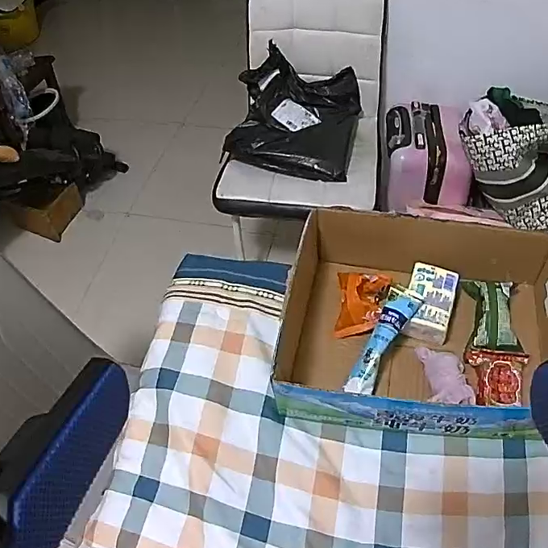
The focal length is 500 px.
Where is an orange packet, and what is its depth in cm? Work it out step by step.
Pixel: (360, 300)
Edge pixels: (360, 335), (366, 273)
Apparent size = √((366 - 360)² + (335 - 273)²) = 62 px
True size ≈ 8.0 cm
Depth = focal length · true size / apparent size = 500 · 8.0 / 62 = 64.5 cm
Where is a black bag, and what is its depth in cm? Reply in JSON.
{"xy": [300, 128], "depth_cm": 135.8}
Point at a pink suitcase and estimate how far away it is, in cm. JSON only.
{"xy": [424, 152], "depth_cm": 129.3}
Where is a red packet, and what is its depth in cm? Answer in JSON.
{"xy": [500, 379], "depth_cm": 55.1}
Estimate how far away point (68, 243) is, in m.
1.732
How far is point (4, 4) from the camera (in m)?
2.796
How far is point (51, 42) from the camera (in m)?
3.069
